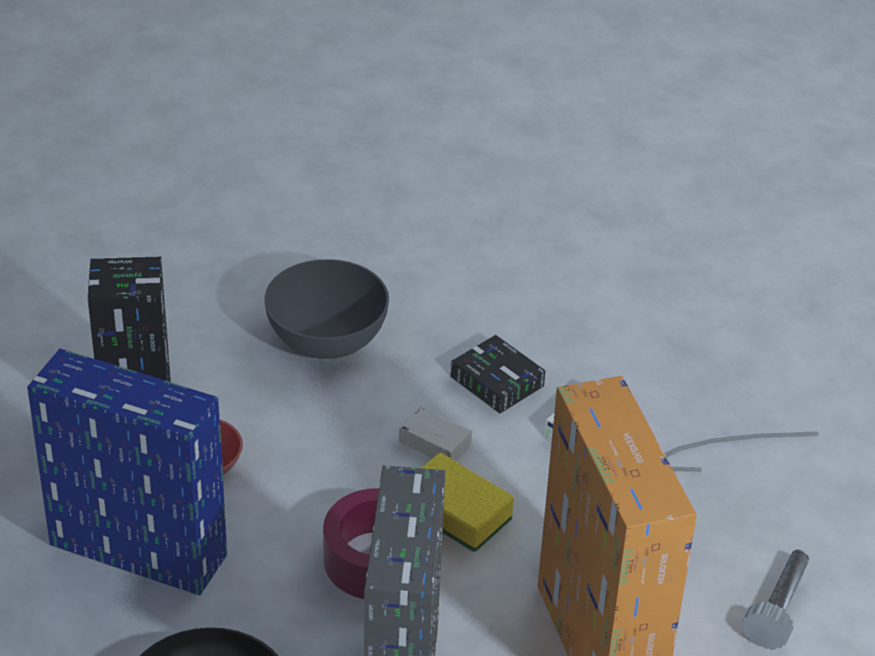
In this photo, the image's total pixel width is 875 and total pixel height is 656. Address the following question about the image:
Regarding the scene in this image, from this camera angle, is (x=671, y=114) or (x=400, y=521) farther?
(x=671, y=114)

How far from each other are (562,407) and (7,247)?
0.875m

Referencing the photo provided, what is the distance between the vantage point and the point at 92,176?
2.487 metres

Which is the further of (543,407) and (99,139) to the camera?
(99,139)

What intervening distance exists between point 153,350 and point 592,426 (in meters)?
0.533

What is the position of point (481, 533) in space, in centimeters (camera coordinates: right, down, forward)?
(4.5, 21.1, 200.8)

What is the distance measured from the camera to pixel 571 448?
70.56 inches

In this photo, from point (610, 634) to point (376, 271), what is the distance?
724mm

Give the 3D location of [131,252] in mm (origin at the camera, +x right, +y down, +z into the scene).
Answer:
(-372, -92, 2373)

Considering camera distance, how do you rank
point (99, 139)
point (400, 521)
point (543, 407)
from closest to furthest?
point (400, 521) → point (543, 407) → point (99, 139)

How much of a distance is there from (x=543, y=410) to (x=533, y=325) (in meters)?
0.145

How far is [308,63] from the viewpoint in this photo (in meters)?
2.699

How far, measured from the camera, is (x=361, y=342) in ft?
7.209

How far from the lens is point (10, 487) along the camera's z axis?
2067 mm

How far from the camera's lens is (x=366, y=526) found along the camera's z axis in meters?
2.026

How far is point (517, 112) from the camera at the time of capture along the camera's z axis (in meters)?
2.625

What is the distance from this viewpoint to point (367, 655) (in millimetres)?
1739
